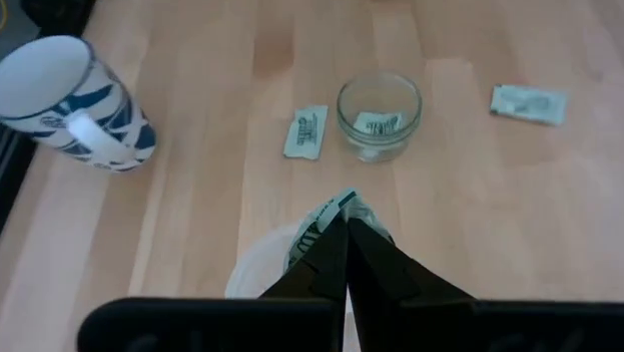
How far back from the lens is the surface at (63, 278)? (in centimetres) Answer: 28.9 centimetres or so.
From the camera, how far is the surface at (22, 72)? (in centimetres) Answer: Estimated at 25.7 centimetres.
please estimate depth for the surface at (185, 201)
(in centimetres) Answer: 30.8 centimetres.
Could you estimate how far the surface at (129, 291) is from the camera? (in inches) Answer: Its depth is about 10.9 inches.
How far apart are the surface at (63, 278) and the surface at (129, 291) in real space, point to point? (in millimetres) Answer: Just about 68 millimetres.
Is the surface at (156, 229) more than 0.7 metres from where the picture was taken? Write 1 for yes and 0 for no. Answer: 0
